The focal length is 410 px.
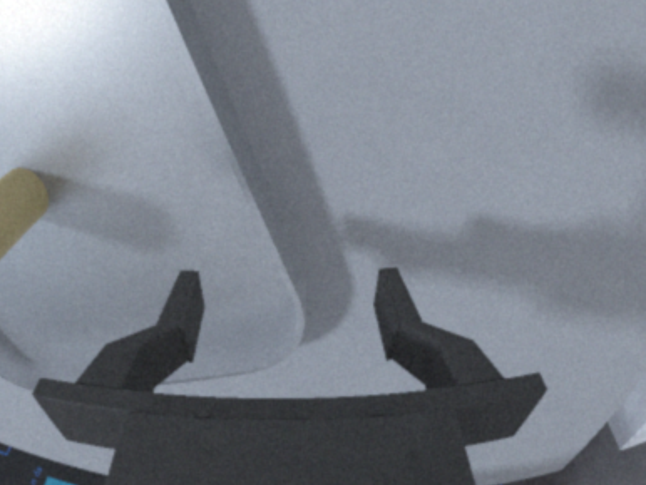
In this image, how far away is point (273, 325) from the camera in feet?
0.668

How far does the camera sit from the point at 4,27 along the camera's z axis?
11.3cm

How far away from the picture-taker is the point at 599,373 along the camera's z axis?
10.16 inches

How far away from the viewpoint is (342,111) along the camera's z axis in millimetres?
147

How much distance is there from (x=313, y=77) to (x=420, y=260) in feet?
0.315

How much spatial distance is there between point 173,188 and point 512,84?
0.474 feet

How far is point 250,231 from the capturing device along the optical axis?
172 mm

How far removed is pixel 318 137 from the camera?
0.152 meters

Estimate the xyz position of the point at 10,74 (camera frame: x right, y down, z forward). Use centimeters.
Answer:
(-13.0, -6.9, 12.5)

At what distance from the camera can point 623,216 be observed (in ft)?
0.586

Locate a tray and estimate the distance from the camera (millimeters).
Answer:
(91, 119), 140 millimeters

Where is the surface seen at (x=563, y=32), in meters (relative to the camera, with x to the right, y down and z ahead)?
(0.099, -0.080, 0.129)

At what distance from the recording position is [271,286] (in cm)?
18.9

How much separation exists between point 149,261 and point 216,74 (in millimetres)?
95

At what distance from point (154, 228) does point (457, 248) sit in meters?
0.138
